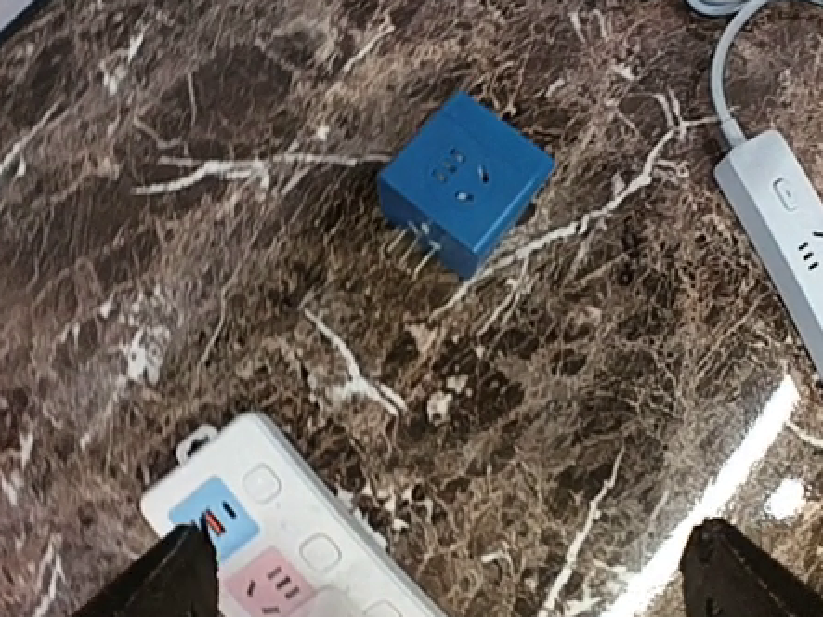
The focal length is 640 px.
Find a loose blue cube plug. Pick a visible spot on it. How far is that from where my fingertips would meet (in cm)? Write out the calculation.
Where the fingertips would meet: pixel (458, 564), depth ≈ 9.2 cm
Loose blue cube plug: pixel (463, 181), depth ≈ 28.3 cm
Forward = object depth − fingertip depth = 28.3 − 9.2 = 19.1 cm
Right of the fingertips ≈ 0.6 cm
Down from the fingertips ≈ -7.4 cm
Distance = √(forward² + right² + down²) = √(19.1² + 0.6² + (-7.4)²) = 20.5 cm
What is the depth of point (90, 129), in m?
0.344
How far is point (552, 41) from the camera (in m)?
0.375
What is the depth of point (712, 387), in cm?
32.1
